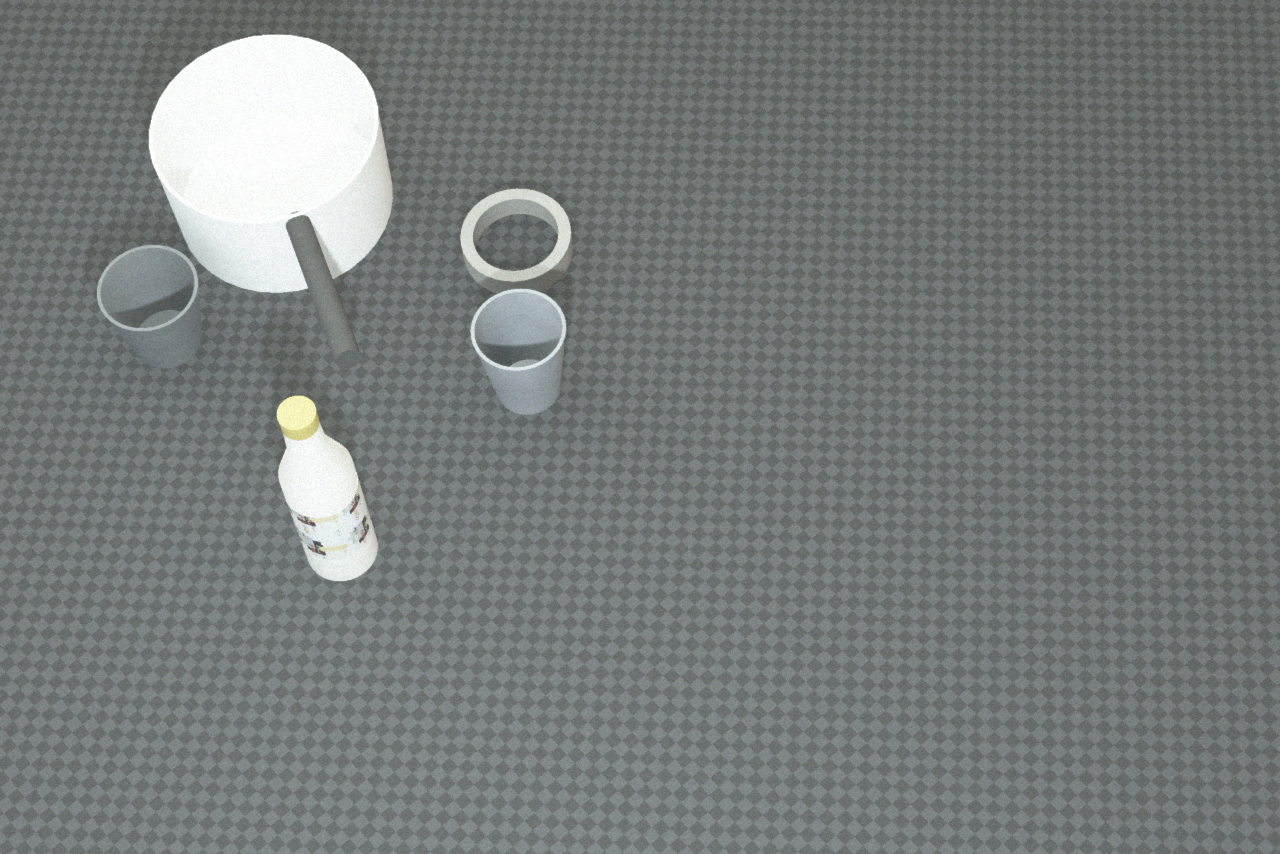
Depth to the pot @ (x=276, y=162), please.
The depth is 2.43 m.
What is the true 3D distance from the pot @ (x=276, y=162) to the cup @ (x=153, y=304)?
It's about 0.18 m.
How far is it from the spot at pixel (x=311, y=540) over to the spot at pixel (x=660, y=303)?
That's roughly 0.39 m.
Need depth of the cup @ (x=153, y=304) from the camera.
It's about 2.35 m away.
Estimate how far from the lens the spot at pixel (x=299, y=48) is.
Estimated at 2.37 m.
